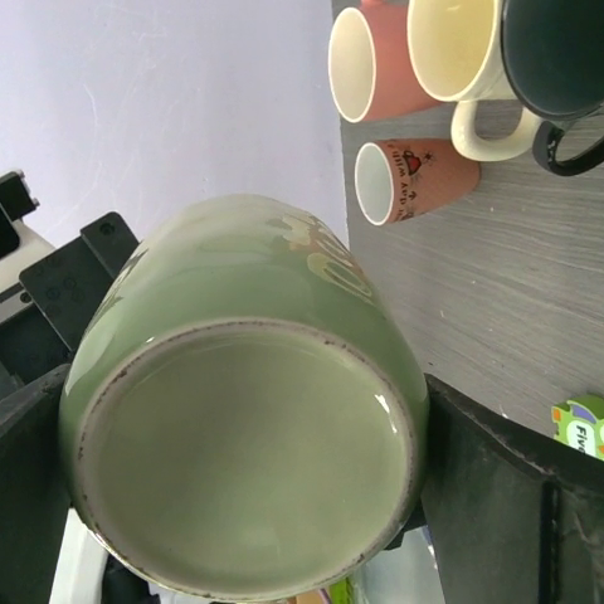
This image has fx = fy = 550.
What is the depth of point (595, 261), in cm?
35.9
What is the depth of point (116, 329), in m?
0.104
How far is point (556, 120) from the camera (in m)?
0.261
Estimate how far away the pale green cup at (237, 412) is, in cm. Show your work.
Physical size: about 7.4 cm
Edges: (87, 523), (383, 305)
Size in the image = sqrt((383 - 87)^2 + (523 - 305)^2) = 368 px
Distance = focal length * physical size / size in the image = 550 * 7.4 / 368 = 11.1 cm
